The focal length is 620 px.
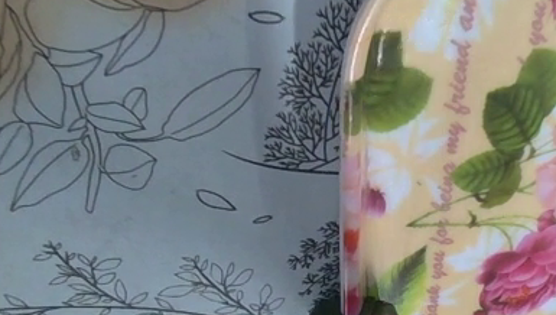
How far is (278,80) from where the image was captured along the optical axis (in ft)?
0.388

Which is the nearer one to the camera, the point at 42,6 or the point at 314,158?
the point at 42,6

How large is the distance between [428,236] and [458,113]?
30 millimetres

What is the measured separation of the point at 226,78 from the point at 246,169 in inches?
0.76

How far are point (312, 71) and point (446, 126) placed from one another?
31 millimetres

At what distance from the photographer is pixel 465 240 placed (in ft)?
0.471

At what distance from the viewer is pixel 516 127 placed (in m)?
0.132

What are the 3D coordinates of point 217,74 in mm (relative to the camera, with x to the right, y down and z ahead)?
(-10, -14, 115)

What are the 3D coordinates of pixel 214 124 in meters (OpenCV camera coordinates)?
(-0.011, -0.006, 0.119)

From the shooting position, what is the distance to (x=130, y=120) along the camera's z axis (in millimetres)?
115

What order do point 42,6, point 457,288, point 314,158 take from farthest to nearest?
point 457,288, point 314,158, point 42,6

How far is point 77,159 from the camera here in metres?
0.116

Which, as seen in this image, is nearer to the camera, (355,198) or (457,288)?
(355,198)

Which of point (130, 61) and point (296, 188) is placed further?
point (296, 188)

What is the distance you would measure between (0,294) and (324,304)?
0.063 m

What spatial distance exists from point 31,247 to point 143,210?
2.1cm

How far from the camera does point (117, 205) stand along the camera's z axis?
0.400 feet

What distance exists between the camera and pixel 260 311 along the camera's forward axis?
14.3cm

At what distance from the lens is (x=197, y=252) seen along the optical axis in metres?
0.132

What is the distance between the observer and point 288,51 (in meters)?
0.116

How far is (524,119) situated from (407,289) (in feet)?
0.159

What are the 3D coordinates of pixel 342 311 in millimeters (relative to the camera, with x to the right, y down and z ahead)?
(14, 32, 126)

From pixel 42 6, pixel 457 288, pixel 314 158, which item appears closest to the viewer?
pixel 42 6
